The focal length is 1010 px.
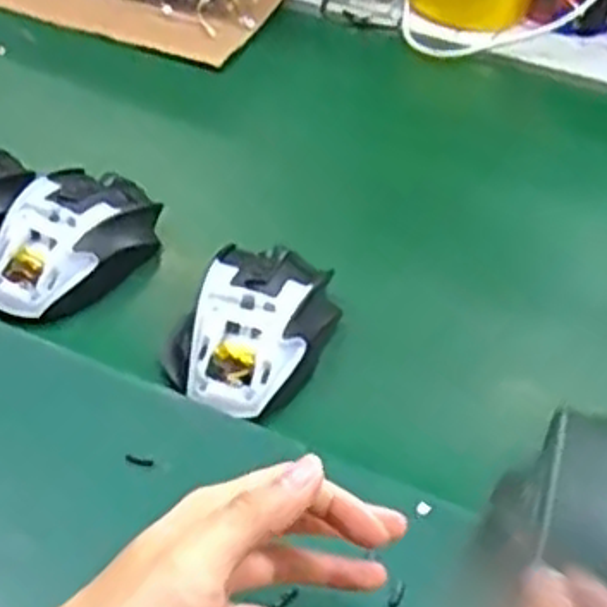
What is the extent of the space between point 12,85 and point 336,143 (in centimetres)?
23.2

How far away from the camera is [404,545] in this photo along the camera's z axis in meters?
0.435

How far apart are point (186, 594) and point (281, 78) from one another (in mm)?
505

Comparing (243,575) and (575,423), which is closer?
(243,575)

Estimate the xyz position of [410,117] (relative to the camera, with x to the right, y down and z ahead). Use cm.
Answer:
(7.5, -13.3, 76.6)

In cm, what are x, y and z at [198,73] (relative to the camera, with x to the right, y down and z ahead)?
(-7.5, -16.1, 72.9)

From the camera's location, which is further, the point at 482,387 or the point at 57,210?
the point at 482,387

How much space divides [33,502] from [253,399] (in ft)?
0.383

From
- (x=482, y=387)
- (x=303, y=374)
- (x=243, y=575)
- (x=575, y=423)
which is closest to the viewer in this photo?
(x=243, y=575)

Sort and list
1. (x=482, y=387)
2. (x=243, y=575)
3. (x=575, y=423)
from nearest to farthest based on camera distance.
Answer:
(x=243, y=575) → (x=575, y=423) → (x=482, y=387)

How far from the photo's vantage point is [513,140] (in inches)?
30.78

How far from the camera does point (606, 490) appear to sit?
41.6cm

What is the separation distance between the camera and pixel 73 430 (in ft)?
1.554

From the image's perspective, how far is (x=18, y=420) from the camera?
0.479m

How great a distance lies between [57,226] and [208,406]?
0.138 meters

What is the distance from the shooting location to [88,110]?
2.326ft

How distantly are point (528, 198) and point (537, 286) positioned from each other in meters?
0.066

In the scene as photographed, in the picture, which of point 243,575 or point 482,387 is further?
point 482,387

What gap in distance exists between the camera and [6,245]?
0.535 meters

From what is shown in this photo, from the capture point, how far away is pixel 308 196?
0.726 metres

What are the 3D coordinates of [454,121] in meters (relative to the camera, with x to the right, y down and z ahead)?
(0.108, -0.131, 0.775)

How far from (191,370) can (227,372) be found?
0.018m

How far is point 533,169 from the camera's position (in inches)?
30.55
